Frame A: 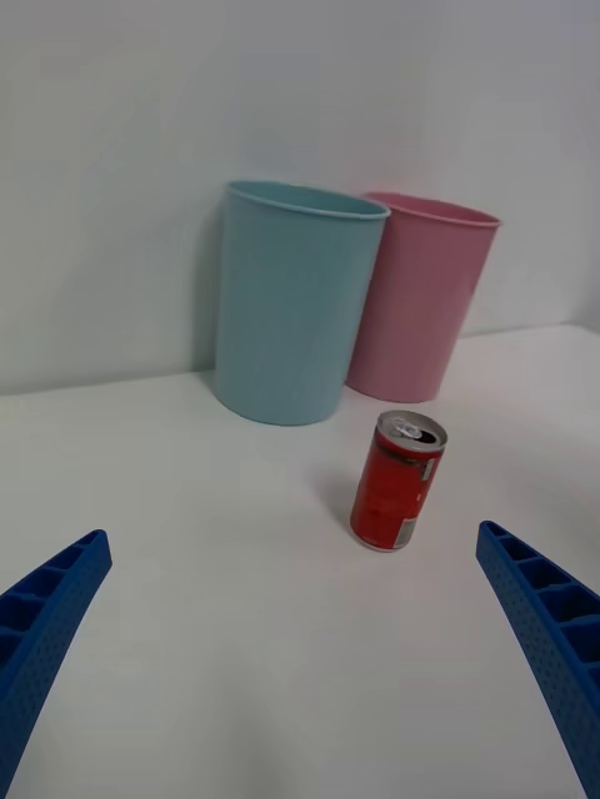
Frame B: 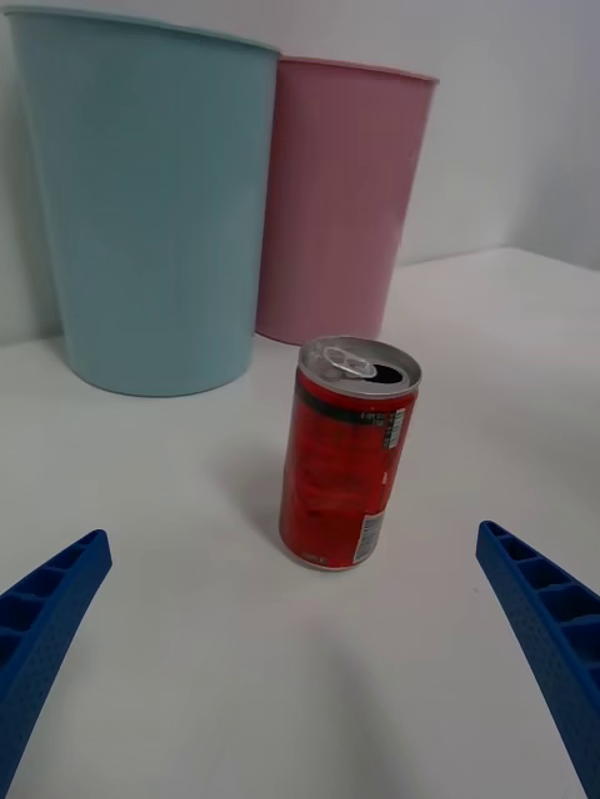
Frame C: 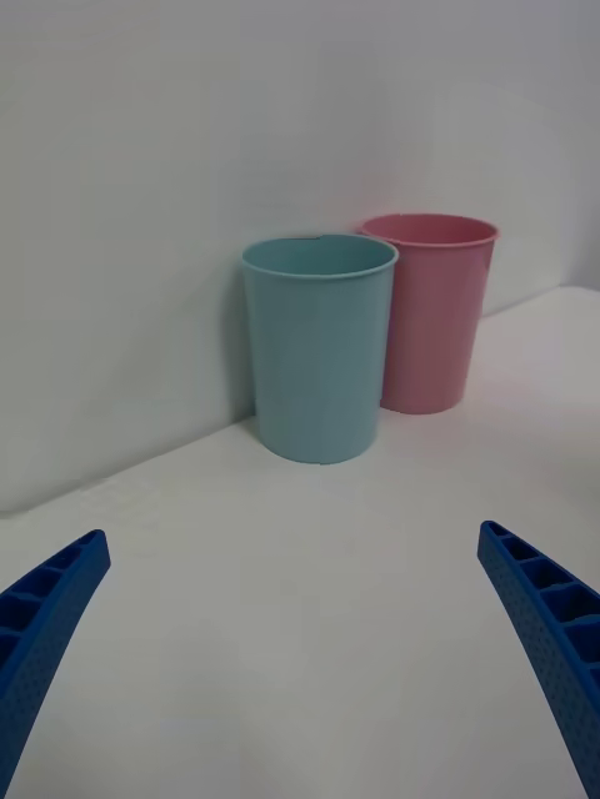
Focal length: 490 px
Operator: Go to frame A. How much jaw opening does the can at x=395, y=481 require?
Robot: Around 4.8 centimeters across.
